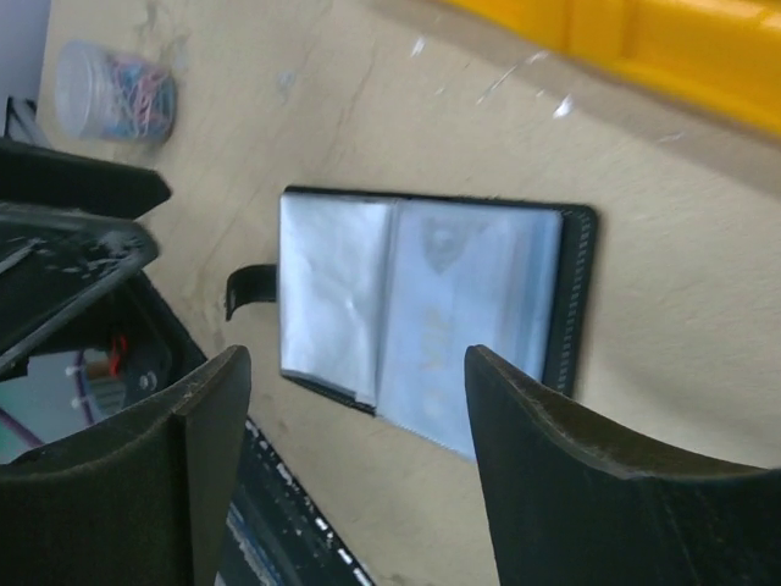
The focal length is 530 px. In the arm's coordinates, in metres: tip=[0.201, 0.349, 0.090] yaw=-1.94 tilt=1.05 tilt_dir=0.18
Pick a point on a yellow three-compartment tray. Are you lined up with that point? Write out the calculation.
Yellow three-compartment tray: at (764, 60)
Going straight down, the gripper lands at: (479, 333)
Gap right in the image: about 0.088 m
Gap up in the image: about 0.070 m
Image right, in the arm's axes = (cos(yaw), sin(yaw)) = (cos(-1.94), sin(-1.94)) = (-0.361, -0.933)
Image up, in the arm's axes = (-sin(yaw), cos(yaw)) = (0.933, -0.361)
Move = gap right * image right + gap up * image up = 0.088 * (-0.361, -0.933) + 0.070 * (0.933, -0.361) = (0.034, -0.107) m
Goal = tip + move = (0.201, 0.349) + (0.034, -0.107) = (0.235, 0.242) m
Distance to move = sqrt(0.034^2 + (-0.107)^2) = 0.112 m
Lined up (within 0.02 m)? 0.112 >= 0.02, so no
